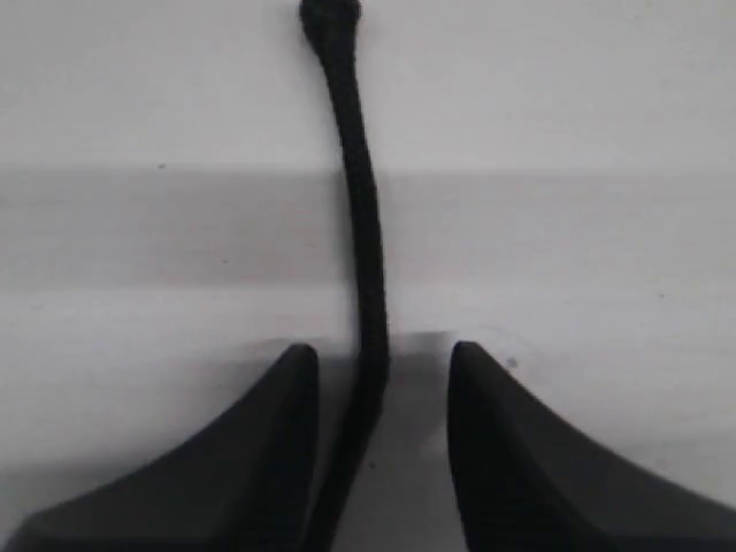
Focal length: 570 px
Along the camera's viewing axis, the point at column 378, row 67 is 140 millimetres out.
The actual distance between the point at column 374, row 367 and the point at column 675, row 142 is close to 98 millimetres.
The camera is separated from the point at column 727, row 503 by 143 millimetres.
